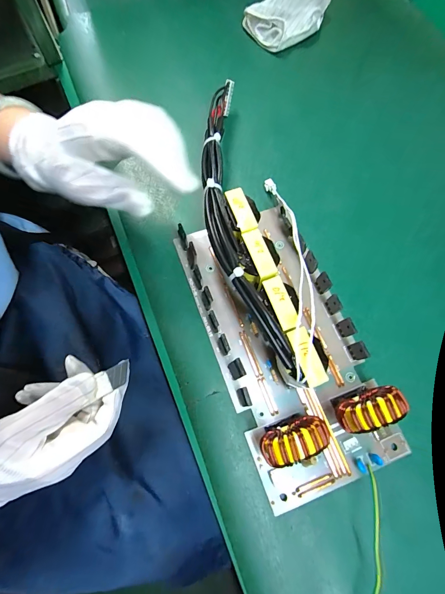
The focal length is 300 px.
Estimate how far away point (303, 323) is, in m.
0.235
